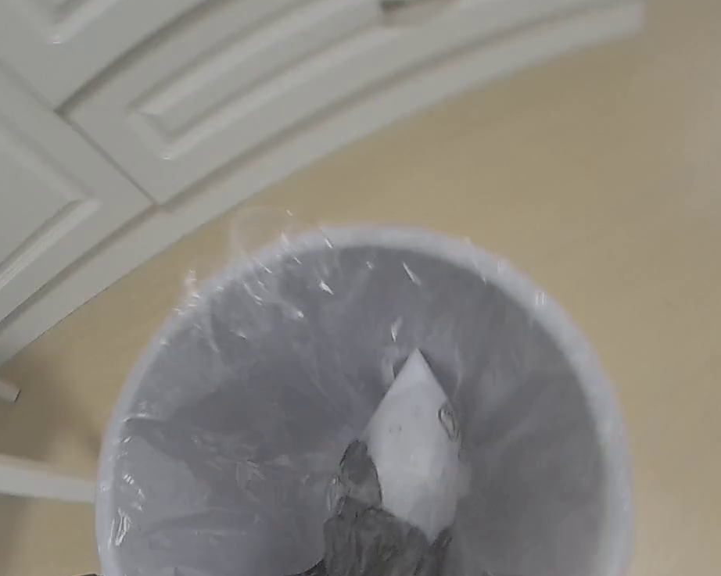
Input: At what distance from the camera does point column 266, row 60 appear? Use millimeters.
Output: 418 millimeters
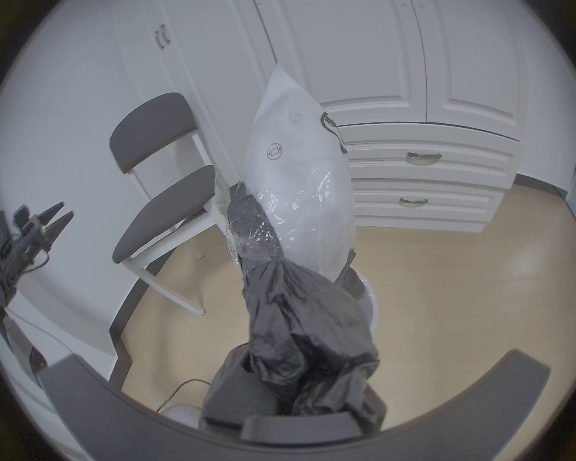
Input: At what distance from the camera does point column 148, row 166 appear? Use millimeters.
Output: 803 millimeters
